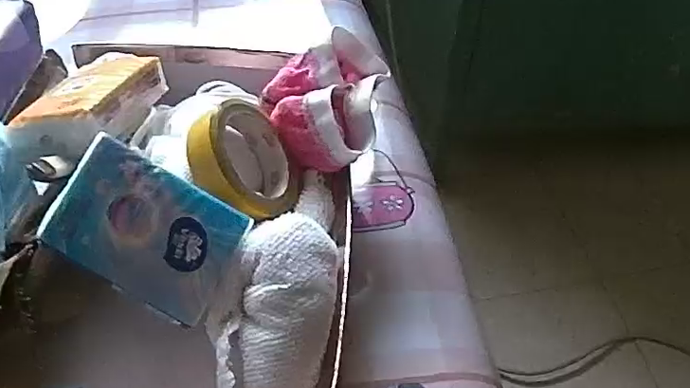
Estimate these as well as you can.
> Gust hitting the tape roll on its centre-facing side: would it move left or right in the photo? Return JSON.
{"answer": "left"}
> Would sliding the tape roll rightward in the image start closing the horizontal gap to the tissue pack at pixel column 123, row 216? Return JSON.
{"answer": "no"}
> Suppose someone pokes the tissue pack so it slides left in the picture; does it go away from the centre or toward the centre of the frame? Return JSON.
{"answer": "away from the centre"}
